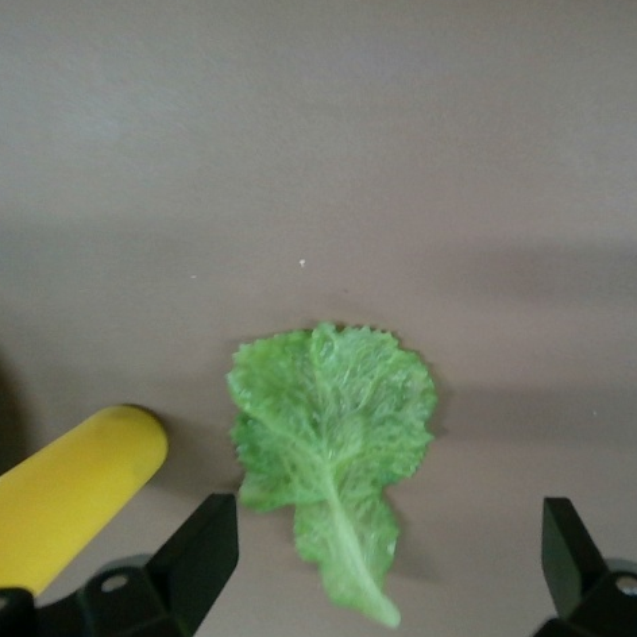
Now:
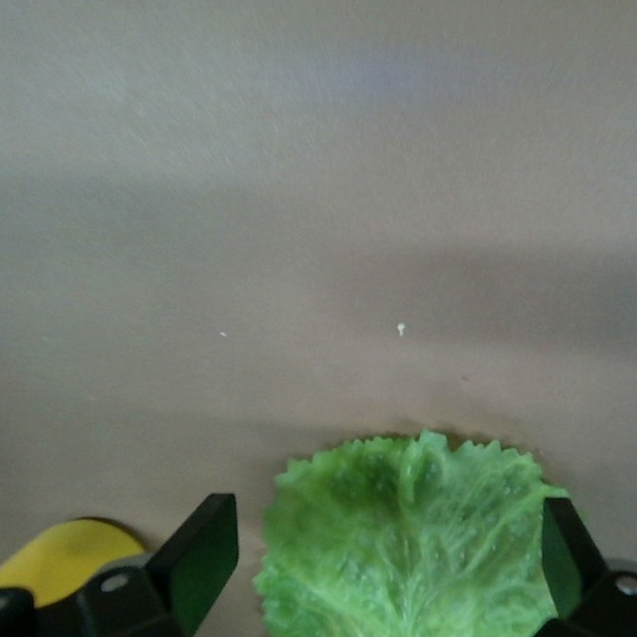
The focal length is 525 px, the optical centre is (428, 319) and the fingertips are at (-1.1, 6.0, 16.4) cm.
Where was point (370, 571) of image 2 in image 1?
[297, 411]
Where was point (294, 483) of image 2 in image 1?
[244, 359]
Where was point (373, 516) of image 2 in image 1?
[295, 377]
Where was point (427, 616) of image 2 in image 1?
[335, 436]
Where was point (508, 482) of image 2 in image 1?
[378, 351]
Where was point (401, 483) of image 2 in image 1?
[310, 356]
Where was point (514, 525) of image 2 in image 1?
[385, 378]
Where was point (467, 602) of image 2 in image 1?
[358, 424]
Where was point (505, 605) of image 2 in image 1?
[382, 425]
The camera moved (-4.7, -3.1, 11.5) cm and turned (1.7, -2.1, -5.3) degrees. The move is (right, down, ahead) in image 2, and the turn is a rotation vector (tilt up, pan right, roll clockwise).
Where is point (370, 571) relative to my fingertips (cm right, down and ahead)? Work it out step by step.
In image 1: (297, 411)
Lens distortion: small
Corrected for the turn = (297, 411) rotated by (-1.7, 2.1, 5.3) degrees = (308, 415)
Disparity in y = 415 − 571 = -156 px
Pixels from centre = 415 − 319 = 96 px
Depth = (focal length × move down − pixels from centre × move ahead) ÷ disparity = (525 × (-3.1) − 96 × 11.5) ÷ (-156) = (-1627.5 − 1104) ÷ (-156) = -2731.5 ÷ (-156) = 17.5 cm
Right of the camera = (x − centre x) × depth ÷ focal length = (370 − 428) × 17.5 ÷ 525 = -1.9 cm
Down from the camera = (y − centre y) × depth ÷ focal length = (571 − 319) × 17.5 ÷ 525 = 8.4 cm
Offset = (right, down, depth) − fingertips = (-1.9, 8.4, 17.5) − (-1.1, 6.0, 16.4) = (-0.8, 2.4, 1.1) cm
Would the fingertips close on that exact spot? no
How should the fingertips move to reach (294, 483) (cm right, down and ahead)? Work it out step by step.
In image 1: (244, 359)
Lens distortion: small
Corrected for the turn = (244, 359) rotated by (-1.7, 2.1, 5.3) degrees = (261, 358)
Disparity in y = 358 − 483 = -125 px
Pixels from centre = 358 − 319 = 39 px
Depth = (focal length × move down − pixels from centre × move ahead) ÷ disparity = (525 × (-3.1) − 39 × 11.5) ÷ (-125) = (-1627.5 − 448.5) ÷ (-125) = -2076 ÷ (-125) = 16.6 cm
Right of the camera = (x − centre x) × depth ÷ focal length = (294 − 428) × 16.6 ÷ 525 = -4.2 cm
Down from the camera = (y − centre y) × depth ÷ focal length = (483 − 319) × 16.6 ÷ 525 = 5.2 cm
Offset = (right, down, depth) − fingertips = (-4.2, 5.2, 16.6) − (-1.1, 6.0, 16.4) = (-3.1, -0.8, 0.2) cm
Would the fingertips close on that exact spot? maybe
